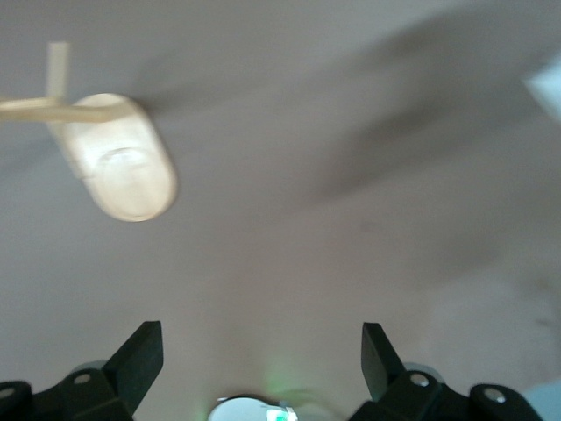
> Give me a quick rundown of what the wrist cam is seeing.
Two black gripper fingers reach in from the bottom corners over a plain greyish surface with soft shadows. A pale, rounded wooden-looking piece with crossed sticks is at the upper left, and a whitish rounded object with a small green glow sits at the bottom edge. Bits of pale blue show at the right edge, and the image is a little blurry.
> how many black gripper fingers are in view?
Two
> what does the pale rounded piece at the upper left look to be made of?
Wood, by the look of it
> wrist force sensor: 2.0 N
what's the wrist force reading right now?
2.0 N
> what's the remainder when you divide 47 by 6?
The remainder is 5, since 6 times 7 is 42.
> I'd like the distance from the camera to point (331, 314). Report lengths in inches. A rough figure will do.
27 inches
